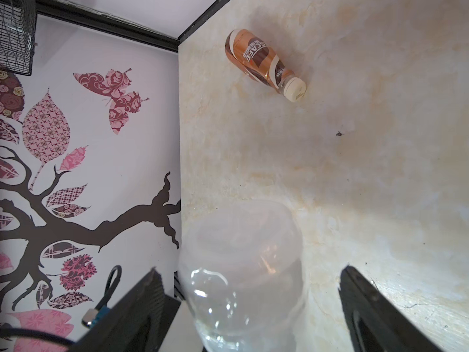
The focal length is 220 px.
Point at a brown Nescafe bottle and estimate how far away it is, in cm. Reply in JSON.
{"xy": [251, 55], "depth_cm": 35.1}
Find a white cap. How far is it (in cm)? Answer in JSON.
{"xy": [295, 88], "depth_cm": 32.3}
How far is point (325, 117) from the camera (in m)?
0.318
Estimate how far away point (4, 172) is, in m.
0.503
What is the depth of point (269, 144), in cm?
40.6
